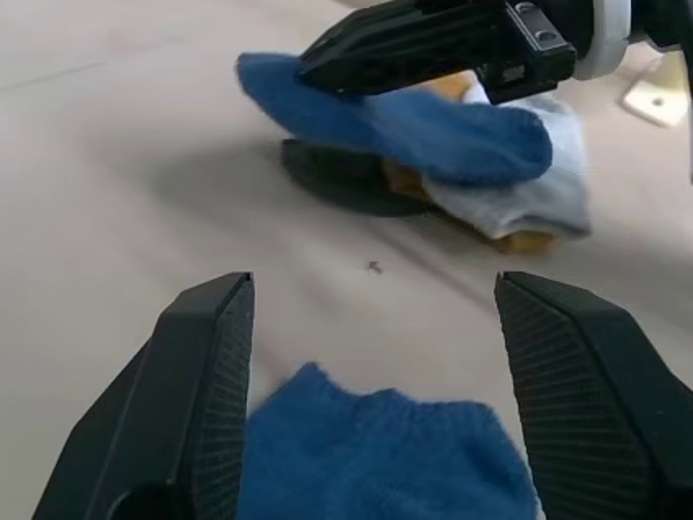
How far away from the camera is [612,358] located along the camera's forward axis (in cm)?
7.2

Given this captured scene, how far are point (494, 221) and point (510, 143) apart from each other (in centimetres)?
4.5

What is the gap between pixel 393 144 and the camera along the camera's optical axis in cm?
28.1

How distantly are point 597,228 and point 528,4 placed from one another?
150 millimetres

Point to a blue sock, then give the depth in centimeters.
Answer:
(404, 133), 29.1 centimeters

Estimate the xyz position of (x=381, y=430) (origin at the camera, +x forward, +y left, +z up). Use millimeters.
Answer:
(205, -11, -54)

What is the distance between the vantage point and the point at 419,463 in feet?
0.656

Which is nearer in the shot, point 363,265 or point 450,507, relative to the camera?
point 450,507

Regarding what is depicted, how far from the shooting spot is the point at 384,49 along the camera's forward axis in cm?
25.3

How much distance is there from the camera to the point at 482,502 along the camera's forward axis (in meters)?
0.193

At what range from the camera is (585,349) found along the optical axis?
0.074 m

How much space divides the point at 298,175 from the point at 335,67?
0.223 feet

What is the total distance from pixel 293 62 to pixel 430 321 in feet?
0.403

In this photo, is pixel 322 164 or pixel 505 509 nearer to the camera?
pixel 505 509

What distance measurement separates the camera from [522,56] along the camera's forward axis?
0.771 feet

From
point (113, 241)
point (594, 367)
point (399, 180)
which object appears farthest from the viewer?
point (399, 180)

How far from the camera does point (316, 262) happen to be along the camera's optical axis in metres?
0.269

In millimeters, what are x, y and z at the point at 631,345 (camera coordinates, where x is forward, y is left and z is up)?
(74, -32, -10)
